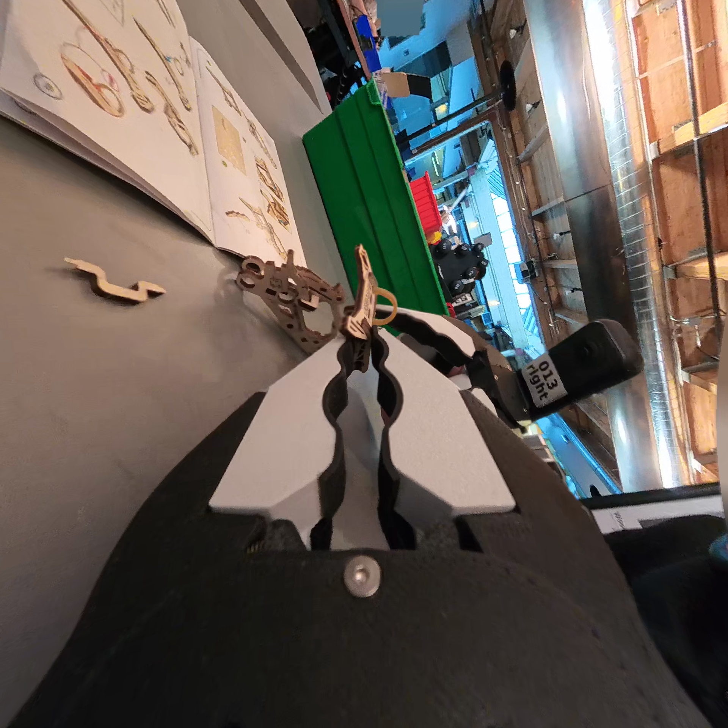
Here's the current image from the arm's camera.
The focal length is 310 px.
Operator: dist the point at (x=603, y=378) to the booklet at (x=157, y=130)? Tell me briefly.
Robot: Best guess: 29.3 cm.
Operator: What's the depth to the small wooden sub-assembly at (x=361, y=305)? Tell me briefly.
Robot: About 13.6 cm from the camera.
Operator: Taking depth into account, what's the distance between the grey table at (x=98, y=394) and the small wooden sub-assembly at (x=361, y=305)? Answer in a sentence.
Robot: The distance is about 9.9 cm.
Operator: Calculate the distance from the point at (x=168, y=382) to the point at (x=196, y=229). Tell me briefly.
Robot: Approximately 8.8 cm.
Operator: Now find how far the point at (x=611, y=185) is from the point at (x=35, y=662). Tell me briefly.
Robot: Just about 491.2 cm.
